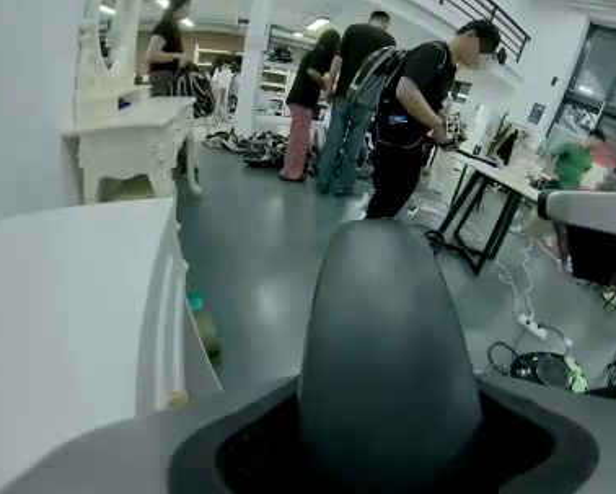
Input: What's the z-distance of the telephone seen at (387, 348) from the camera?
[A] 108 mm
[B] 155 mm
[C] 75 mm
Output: C
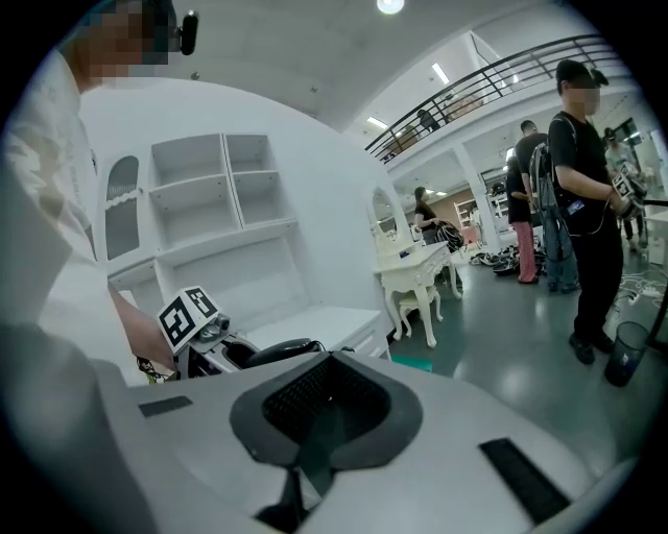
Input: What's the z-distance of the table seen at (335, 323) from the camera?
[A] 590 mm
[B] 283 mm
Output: A
